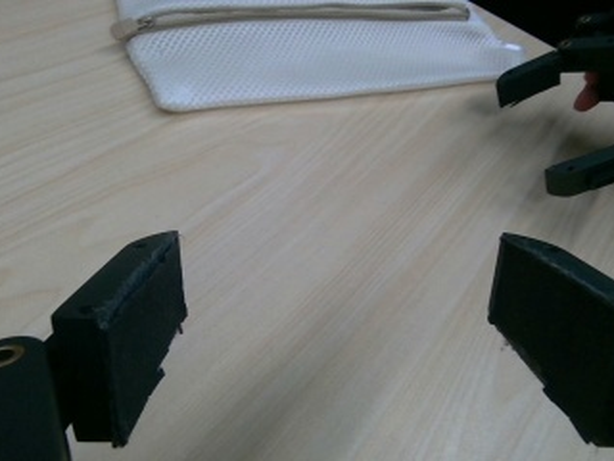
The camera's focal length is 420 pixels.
### Give the depth of the surface at [557, 200] relative to the camera.
[A] 14.9 centimeters
[B] 90.6 centimeters
[C] 27.2 centimeters
[D] 49.7 centimeters
[C] 27.2 centimeters

### How far is the surface at [488, 187] from me, looking through this camera?
[A] 47.6 centimeters
[B] 26.6 centimeters
[B] 26.6 centimeters

### Which of these two is further from the camera: the surface at [284, 279], the surface at [296, 423]?
[A] the surface at [284, 279]
[B] the surface at [296, 423]
[A] the surface at [284, 279]

### How far away from the viewer does the surface at [94, 340] sit?
[A] 6.4 centimeters
[B] 21.1 centimeters
[C] 38.3 centimeters
[D] 11.7 centimeters
[A] 6.4 centimeters

### what is distance between the surface at [284, 279] and the surface at [488, 187]
[A] 7.8 centimeters
[B] 29.8 centimeters
[C] 15.2 centimeters
[D] 4.0 centimeters
[C] 15.2 centimeters

### What's the length of the vector from the surface at [599, 31] to the surface at [557, 200]?
[A] 22.9 centimeters
[B] 5.3 centimeters
[C] 47.6 centimeters
[D] 11.1 centimeters
[D] 11.1 centimeters

### Tell me the distance between the camera and the surface at [202, 362].
[A] 11.5 centimeters
[B] 5.5 centimeters
[C] 16.7 centimeters
[D] 7.9 centimeters
[C] 16.7 centimeters

